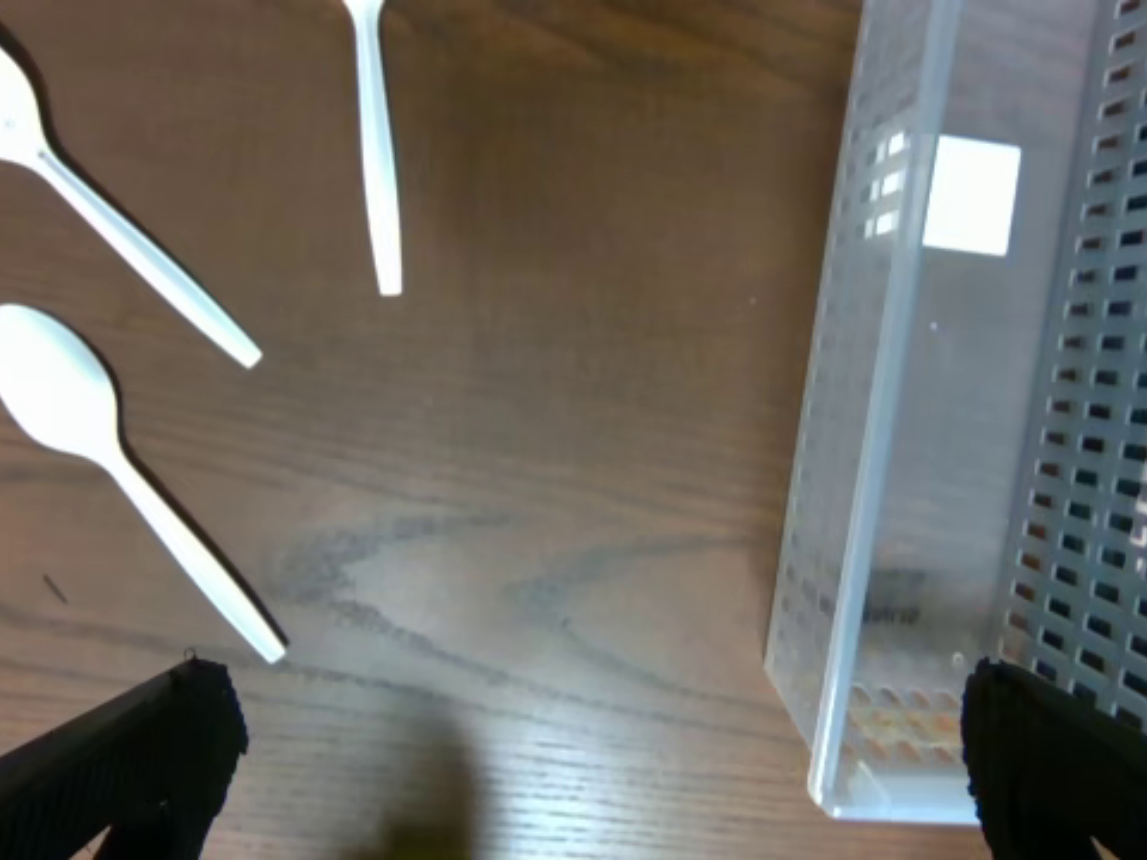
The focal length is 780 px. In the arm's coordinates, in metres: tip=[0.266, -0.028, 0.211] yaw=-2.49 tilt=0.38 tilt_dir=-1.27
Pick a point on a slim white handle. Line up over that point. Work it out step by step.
Slim white handle: at (115, 228)
Going straight down, the gripper lands at: (513, 461)
Gap right in the image ≈ -0.147 m
Gap up in the image ≈ 0.089 m
Image right, in the arm's axes = (cos(yaw), sin(yaw)) = (cos(-2.49), sin(-2.49)) = (-0.795, -0.606)
Image up, in the arm's axes = (-sin(yaw), cos(yaw)) = (0.606, -0.795)
Move = gap right · image right + gap up · image up = -0.147 · (-0.795, -0.606) + 0.089 · (0.606, -0.795) = (0.171, 0.018) m
Goal = tip + move = (0.266, -0.028) + (0.171, 0.018) = (0.437, -0.010) m
Distance to move = √(0.171² + 0.018²) = 0.172 m
Already lined up (within 0.02 m)? 0.172 ≥ 0.02, so no
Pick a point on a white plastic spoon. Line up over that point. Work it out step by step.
White plastic spoon: at (381, 189)
Going straight down, the gripper lands at: (513, 461)
Gap right in the image ≈ -0.051 m
Gap up in the image ≈ 0.105 m
Image right, in the arm's axes = (cos(yaw), sin(yaw)) = (cos(-2.49), sin(-2.49)) = (-0.795, -0.606)
Image up, in the arm's axes = (-sin(yaw), cos(yaw)) = (0.606, -0.795)
Move = gap right · image right + gap up · image up = -0.051 · (-0.795, -0.606) + 0.105 · (0.606, -0.795) = (0.104, -0.053) m
Goal = tip + move = (0.266, -0.028) + (0.104, -0.053) = (0.370, -0.081) m
Distance to move = √(0.104² + (-0.053)²) = 0.117 m
Already lined up (within 0.02 m)? 0.117 ≥ 0.02, so no
